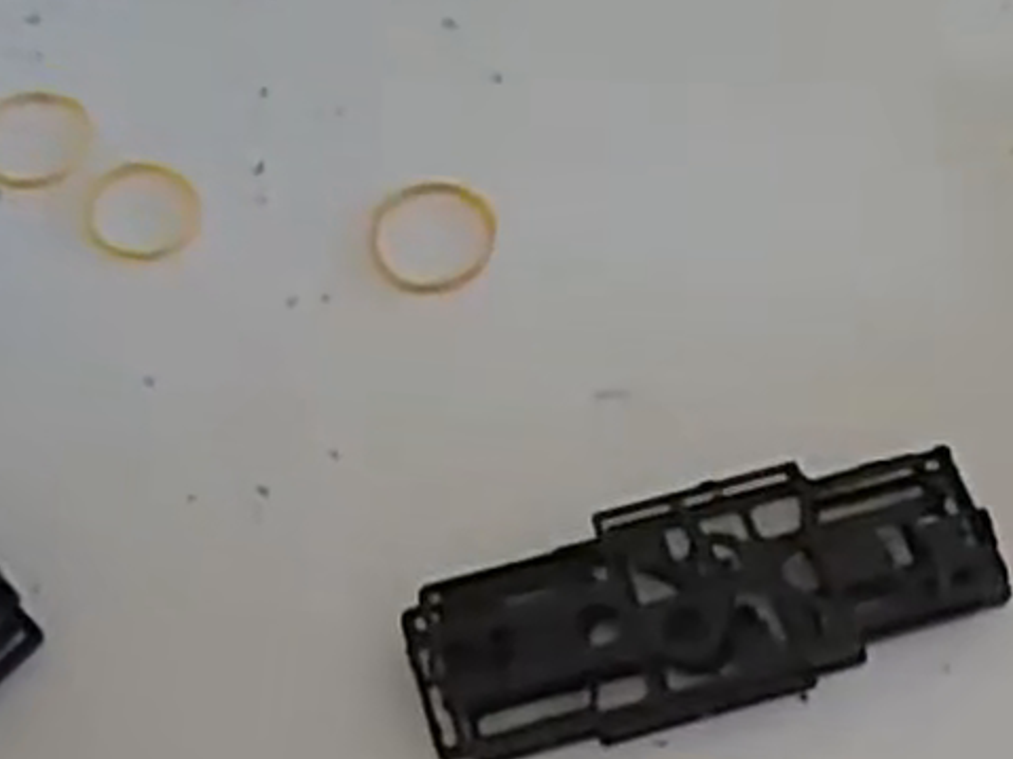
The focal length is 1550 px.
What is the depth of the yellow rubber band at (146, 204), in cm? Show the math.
Edge pixels: (84, 213), (202, 212)
Physical size: about 3.0 cm
Apparent size = sqrt((202 - 84)^2 + (213 - 212)^2) = 118 px
Depth = focal length * physical size / apparent size = 1550 * 3.0 / 118 = 39.4 cm
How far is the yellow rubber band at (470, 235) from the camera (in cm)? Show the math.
Edge pixels: (367, 236), (497, 236)
Physical size: about 3.3 cm
Apparent size = 497 - 367 = 130 px
Depth = focal length * physical size / apparent size = 1550 * 3.3 / 130 = 39.3 cm
